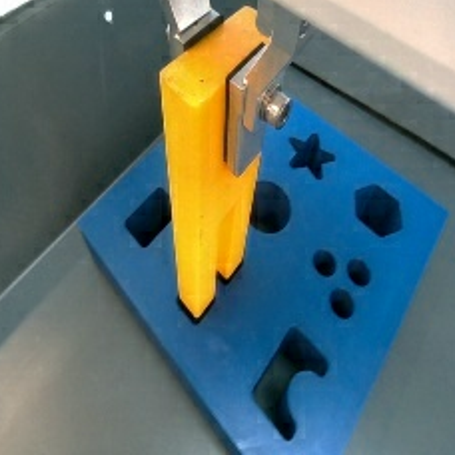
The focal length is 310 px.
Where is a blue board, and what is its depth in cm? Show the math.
Location: (288, 354)
Opposite edges: (182, 376), (352, 142)
Apparent span = sqrt((352 - 182)^2 + (376 - 142)^2) = 289 px
Actual span ≈ 22.7 cm
Distance = focal length * actual span / apparent span = 310 * 22.7 / 289 = 24.3 cm
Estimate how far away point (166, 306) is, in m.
0.231
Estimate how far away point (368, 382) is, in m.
0.206
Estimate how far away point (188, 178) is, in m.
0.140
